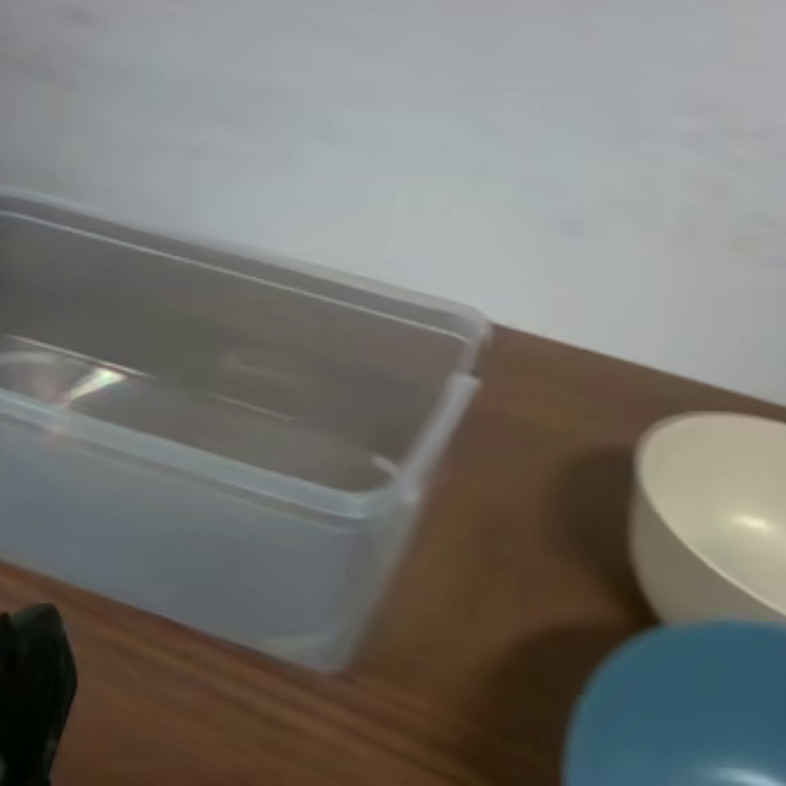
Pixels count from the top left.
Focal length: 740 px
Which of the blue bowl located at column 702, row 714 or the container located at column 149, row 410 is nearest the gripper's fingertips? -> the blue bowl
